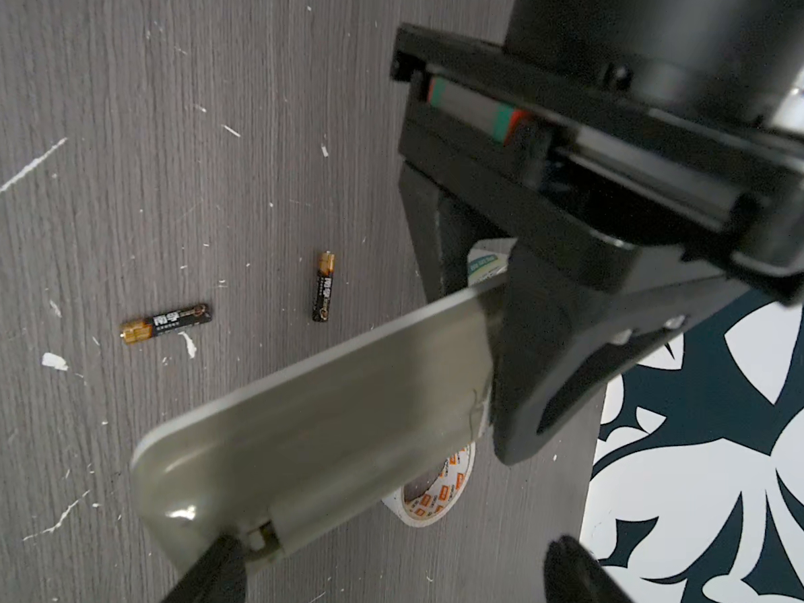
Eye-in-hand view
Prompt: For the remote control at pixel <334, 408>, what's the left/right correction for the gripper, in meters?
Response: About 0.013 meters left, I think.

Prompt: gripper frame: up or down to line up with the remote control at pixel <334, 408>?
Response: Move up.

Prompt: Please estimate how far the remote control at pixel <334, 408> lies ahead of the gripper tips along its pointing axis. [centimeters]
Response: Close to 1.8 centimeters.

